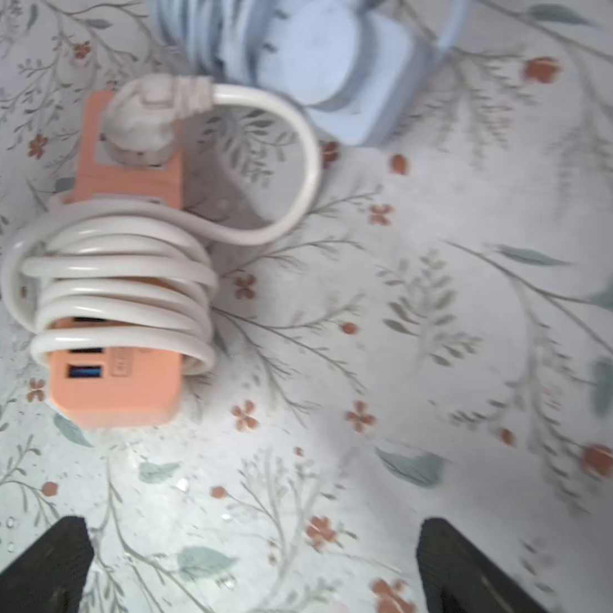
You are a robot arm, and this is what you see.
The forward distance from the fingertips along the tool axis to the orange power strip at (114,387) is 0.059 metres.
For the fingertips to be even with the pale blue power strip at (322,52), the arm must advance 0.122 metres.
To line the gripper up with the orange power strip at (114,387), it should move 0.056 metres left and 0.003 metres up.
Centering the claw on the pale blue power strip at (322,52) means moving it 0.027 metres right and 0.114 metres up.
